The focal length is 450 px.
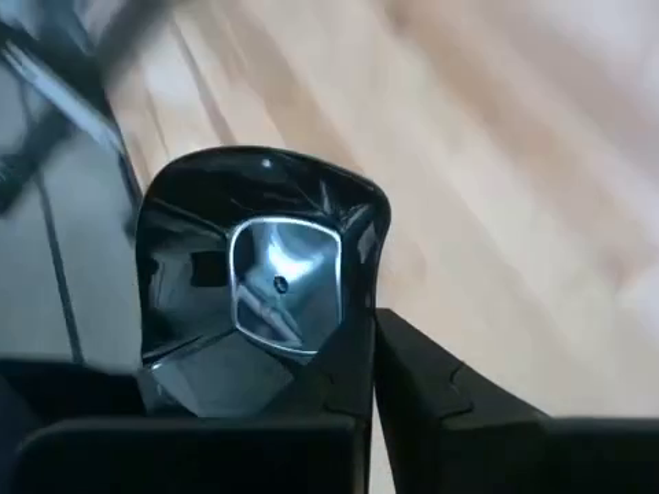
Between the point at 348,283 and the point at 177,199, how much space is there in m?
0.06

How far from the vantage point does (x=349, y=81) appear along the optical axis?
400 millimetres

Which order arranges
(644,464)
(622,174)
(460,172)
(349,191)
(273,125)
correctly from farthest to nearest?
(273,125), (460,172), (622,174), (349,191), (644,464)

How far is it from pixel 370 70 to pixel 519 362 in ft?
0.88

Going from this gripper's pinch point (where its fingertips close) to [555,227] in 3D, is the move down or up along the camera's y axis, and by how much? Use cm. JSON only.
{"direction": "up", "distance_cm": 3.2}

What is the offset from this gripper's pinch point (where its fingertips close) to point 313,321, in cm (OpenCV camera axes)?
(-1.5, 0.4, 2.5)

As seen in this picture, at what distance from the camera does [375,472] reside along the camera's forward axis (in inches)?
12.81

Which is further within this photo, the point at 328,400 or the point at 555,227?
the point at 555,227

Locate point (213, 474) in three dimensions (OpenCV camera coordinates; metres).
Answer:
(-0.009, 0.018, 0.035)

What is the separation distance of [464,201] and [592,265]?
0.09m

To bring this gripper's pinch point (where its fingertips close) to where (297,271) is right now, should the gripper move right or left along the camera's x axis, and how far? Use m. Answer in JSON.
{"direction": "left", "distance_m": 0.021}

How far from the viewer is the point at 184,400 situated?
0.14 metres

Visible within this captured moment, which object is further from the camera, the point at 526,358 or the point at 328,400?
the point at 526,358

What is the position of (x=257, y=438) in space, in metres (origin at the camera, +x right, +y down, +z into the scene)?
(-0.006, 0.015, 0.034)

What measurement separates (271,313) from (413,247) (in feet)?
0.71

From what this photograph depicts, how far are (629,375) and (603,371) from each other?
13mm

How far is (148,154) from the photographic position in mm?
581

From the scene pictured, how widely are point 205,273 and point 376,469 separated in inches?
9.88

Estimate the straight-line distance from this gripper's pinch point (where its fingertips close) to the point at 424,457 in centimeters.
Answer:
4.6

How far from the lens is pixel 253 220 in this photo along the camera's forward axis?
0.460 feet

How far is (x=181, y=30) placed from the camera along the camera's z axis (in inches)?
23.00

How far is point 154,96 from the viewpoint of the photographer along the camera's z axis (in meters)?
0.60

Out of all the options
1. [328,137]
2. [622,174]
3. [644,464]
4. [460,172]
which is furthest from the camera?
[328,137]

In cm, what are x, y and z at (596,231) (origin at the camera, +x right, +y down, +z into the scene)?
(16.3, -1.0, 26.7)

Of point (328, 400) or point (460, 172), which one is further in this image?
point (460, 172)

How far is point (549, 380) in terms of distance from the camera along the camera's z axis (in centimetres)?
26.9

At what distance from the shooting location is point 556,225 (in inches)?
11.06
